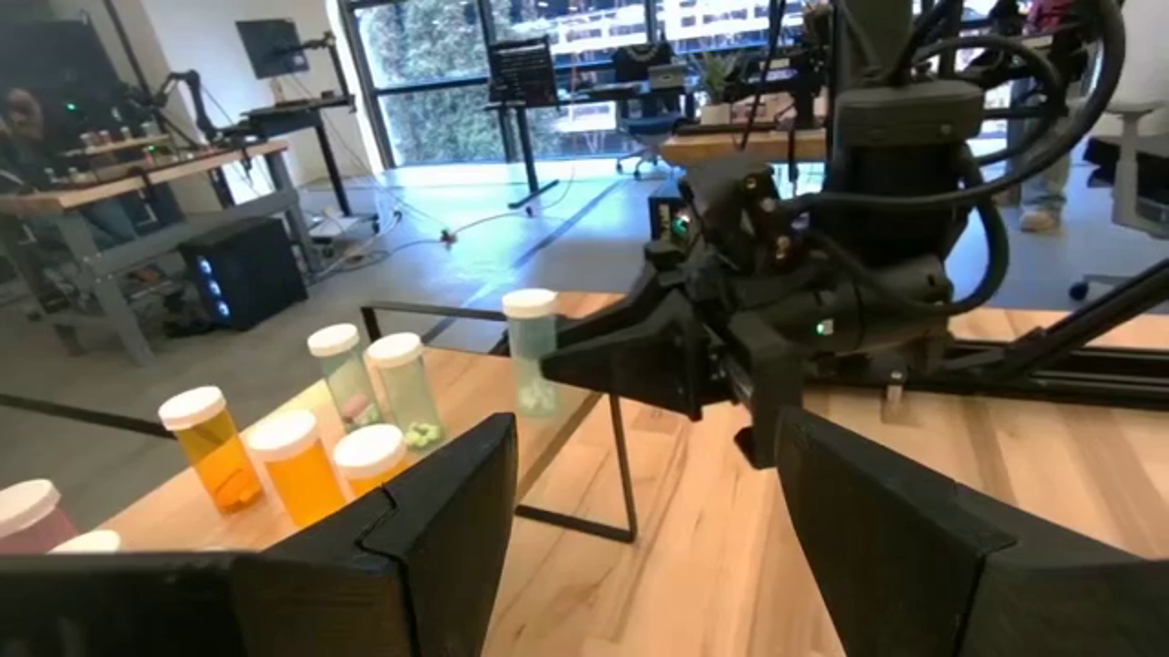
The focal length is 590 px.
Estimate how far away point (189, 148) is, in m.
3.20
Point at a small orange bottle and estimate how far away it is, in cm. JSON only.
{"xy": [192, 413], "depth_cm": 27.6}
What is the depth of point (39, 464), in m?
2.10
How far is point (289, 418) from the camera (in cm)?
25.7
